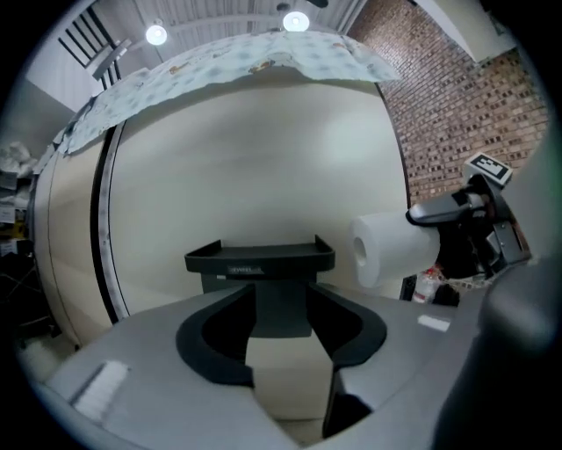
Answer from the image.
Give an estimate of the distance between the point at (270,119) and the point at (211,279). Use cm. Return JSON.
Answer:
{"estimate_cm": 29.6}
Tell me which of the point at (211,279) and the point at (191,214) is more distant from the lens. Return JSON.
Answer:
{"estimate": "point at (191,214)"}
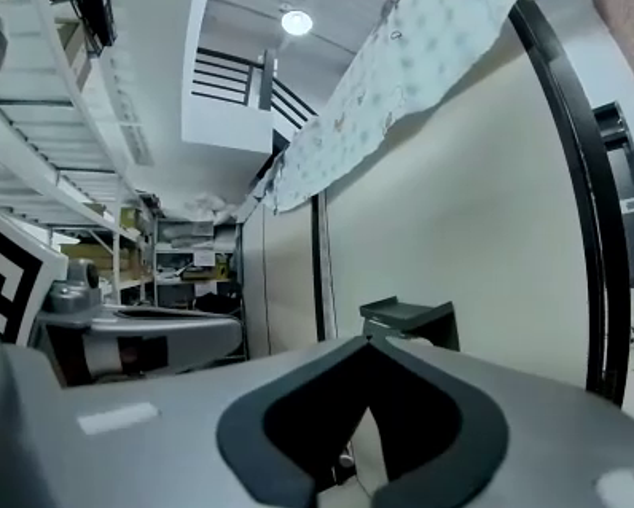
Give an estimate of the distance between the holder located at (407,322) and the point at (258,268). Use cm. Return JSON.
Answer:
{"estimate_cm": 164.7}
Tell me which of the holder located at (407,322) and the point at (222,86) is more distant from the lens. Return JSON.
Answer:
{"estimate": "point at (222,86)"}
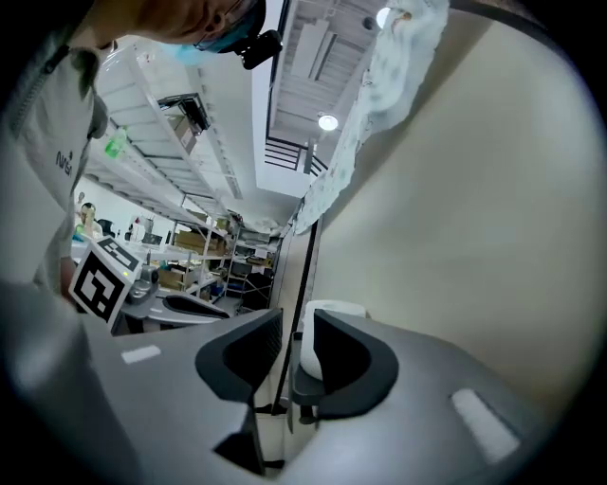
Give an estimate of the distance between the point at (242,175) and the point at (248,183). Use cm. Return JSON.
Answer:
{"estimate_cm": 23.6}
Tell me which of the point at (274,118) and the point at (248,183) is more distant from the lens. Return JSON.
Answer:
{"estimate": "point at (274,118)"}
